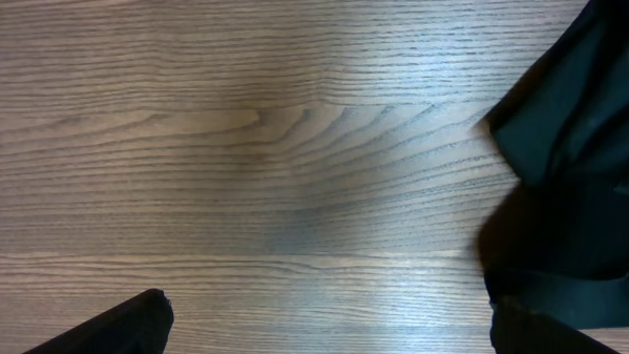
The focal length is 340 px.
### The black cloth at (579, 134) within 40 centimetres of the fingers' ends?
yes

